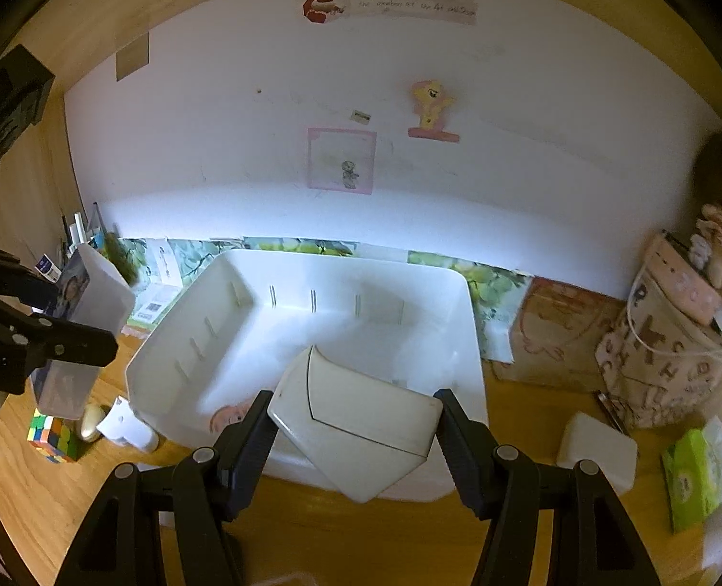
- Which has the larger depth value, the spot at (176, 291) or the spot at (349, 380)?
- The spot at (176, 291)
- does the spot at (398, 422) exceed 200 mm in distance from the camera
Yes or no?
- No
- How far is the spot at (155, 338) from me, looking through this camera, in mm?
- ~244 mm
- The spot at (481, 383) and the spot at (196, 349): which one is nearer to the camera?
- The spot at (481, 383)
